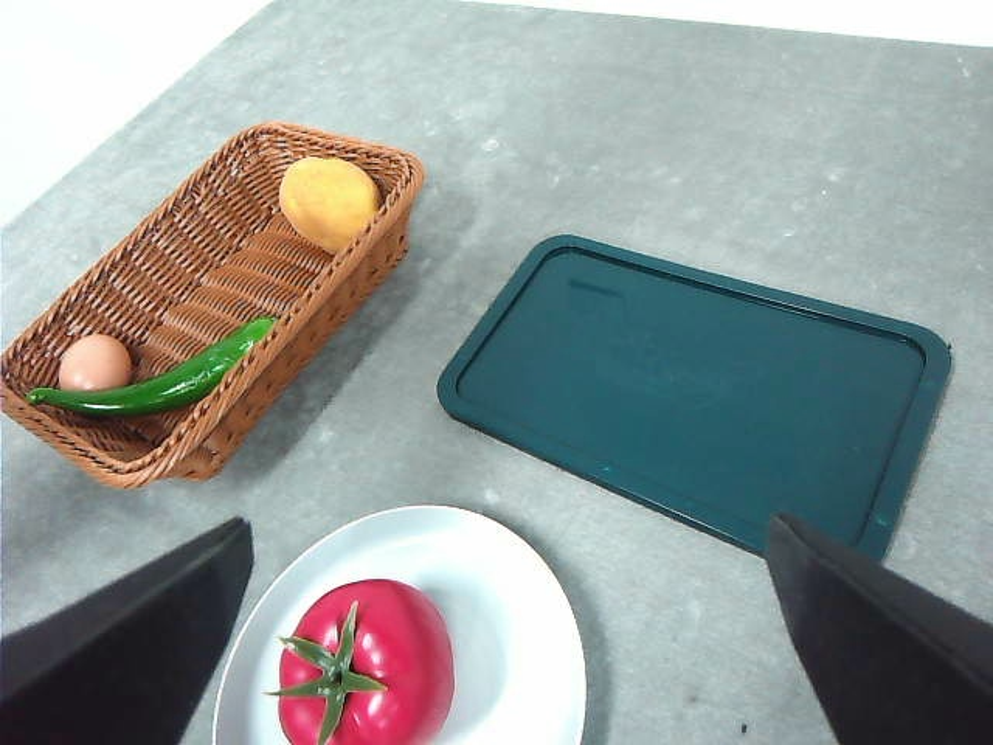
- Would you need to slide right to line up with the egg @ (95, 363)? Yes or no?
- no
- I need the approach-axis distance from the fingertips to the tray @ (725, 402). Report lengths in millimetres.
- 261 mm in the pointing direction.
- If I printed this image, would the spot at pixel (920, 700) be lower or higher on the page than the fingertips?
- In the image, the spot at pixel (920, 700) appears lower than the fingertips.
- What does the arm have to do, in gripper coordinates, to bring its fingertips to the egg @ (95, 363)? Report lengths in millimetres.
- The gripper should go 278 mm to the left, 95 mm down and 338 mm forward.
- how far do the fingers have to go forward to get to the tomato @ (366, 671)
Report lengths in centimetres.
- Roughly 12.8 cm.
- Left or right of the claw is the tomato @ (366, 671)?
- Easy: left.
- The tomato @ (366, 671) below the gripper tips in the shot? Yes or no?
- Yes.
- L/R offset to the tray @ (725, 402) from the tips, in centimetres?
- Probably 12.3 cm to the right.
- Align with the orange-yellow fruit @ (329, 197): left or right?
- From what I can see, left.
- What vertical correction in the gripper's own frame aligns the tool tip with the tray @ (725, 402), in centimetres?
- Move the gripper 9.0 cm down.
